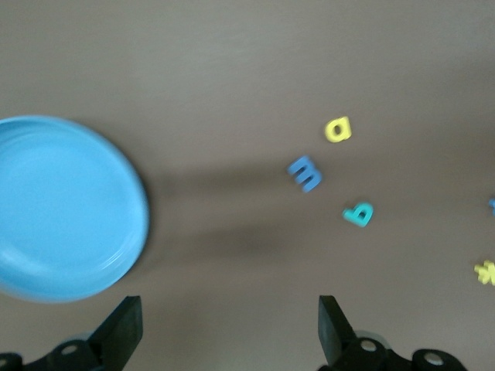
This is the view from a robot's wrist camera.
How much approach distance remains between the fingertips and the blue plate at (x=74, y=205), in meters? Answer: 0.164 m
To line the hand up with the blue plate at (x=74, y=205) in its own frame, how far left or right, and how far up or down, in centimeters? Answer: 18.2 cm to the left, 3.0 cm up
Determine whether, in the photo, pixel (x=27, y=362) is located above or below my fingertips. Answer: below
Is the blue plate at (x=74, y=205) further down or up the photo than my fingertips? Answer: up
